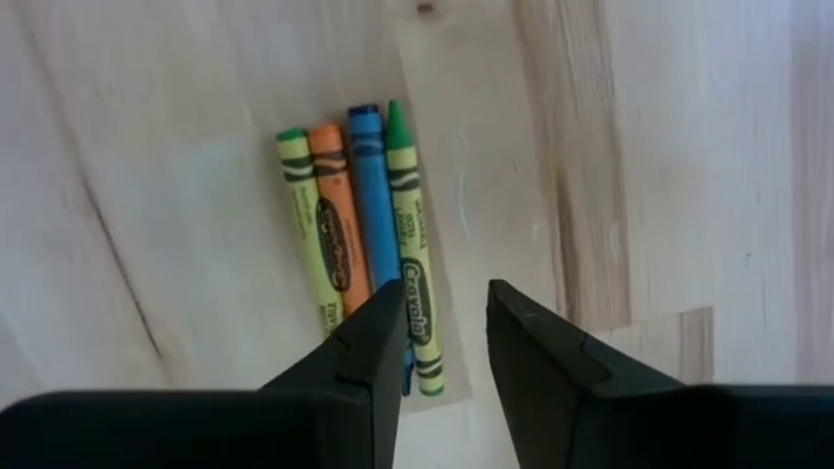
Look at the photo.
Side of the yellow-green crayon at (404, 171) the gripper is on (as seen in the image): right
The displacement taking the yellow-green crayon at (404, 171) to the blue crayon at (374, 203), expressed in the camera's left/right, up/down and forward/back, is 8 mm to the left, 9 mm down and 1 mm forward.
